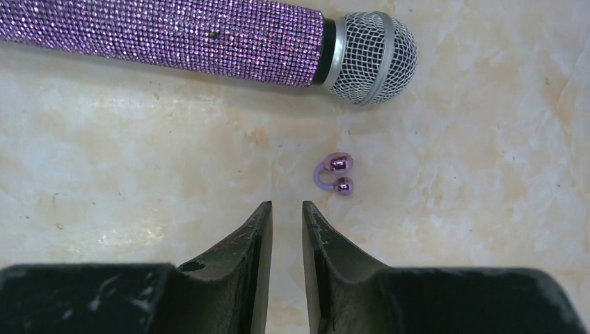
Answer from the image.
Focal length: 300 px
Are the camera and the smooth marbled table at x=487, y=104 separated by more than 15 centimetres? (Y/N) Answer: Y
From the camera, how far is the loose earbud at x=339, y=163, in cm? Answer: 20.0 centimetres
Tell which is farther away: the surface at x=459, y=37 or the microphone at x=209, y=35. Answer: the surface at x=459, y=37
